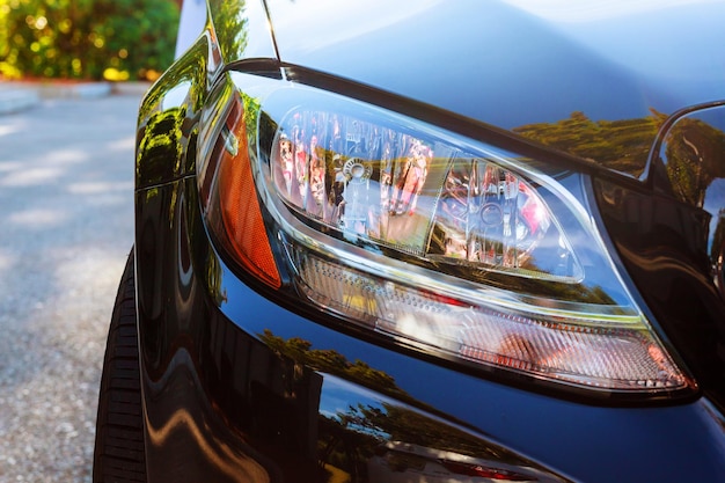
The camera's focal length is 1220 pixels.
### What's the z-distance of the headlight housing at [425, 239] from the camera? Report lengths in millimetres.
1226 millimetres.

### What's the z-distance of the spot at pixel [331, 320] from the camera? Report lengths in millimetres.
1196 millimetres.

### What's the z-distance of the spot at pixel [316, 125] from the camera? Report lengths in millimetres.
1267 millimetres.

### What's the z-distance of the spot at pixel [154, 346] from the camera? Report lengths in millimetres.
1275 millimetres.

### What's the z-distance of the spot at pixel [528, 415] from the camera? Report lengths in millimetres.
1141 millimetres.

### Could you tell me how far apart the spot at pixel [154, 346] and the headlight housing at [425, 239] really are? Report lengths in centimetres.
30.7 centimetres.

